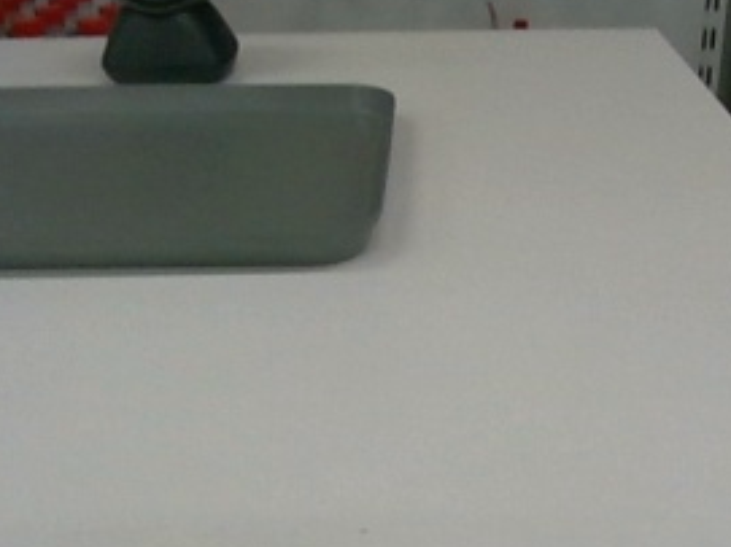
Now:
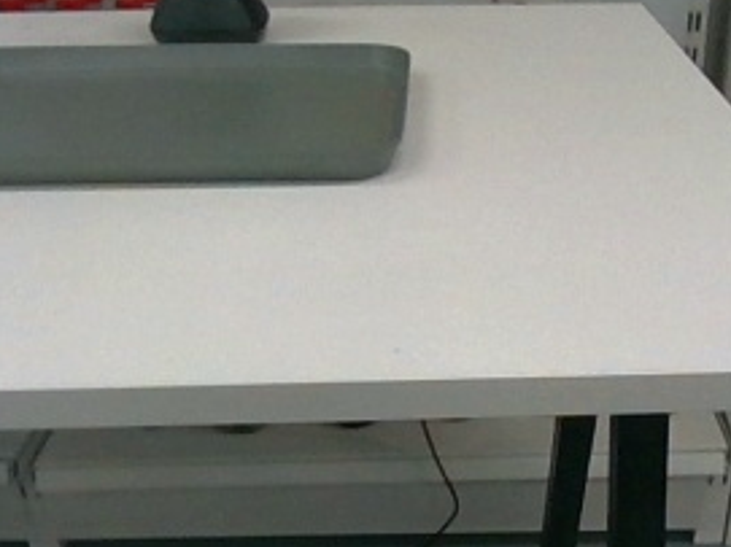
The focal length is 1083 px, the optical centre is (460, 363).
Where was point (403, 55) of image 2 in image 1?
[387, 98]
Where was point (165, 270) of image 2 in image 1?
[83, 399]
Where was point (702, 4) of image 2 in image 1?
[717, 20]
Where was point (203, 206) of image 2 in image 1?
[141, 302]
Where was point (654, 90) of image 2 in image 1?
[677, 139]
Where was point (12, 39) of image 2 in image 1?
out of view
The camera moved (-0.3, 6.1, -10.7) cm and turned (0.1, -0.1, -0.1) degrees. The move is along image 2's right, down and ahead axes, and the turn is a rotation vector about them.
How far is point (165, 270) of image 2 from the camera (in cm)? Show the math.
Match in image 1: (83, 399)
Lens distortion: small
With the camera's turn undone = (83, 399) rotated by (-0.1, 0.1, 0.1) degrees = (85, 400)
Shift in y = 400 - 270 = 130 px
Pixels from centre = 400 - 363 = 37 px
Depth = (focal length * move down - pixels from centre * move ahead) / shift = (1083 * 6.1 - 37 * (-10.7)) / 130 = (6606.3 - (-395.9)) / 130 = 7002.2 / 130 = 53.9 cm
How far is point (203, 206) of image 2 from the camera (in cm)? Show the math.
Match in image 1: (141, 302)
Lens distortion: small
With the camera's turn undone = (141, 302) rotated by (-0.1, 0.1, 0.1) degrees = (143, 303)
Shift in y = 303 - 206 = 97 px
Pixels from centre = 303 - 363 = -60 px
Depth = (focal length * move down - pixels from centre * move ahead) / shift = (1083 * 6.1 - (-60) * (-10.7)) / 97 = (6606.3 - 642) / 97 = 5964.3 / 97 = 61.5 cm
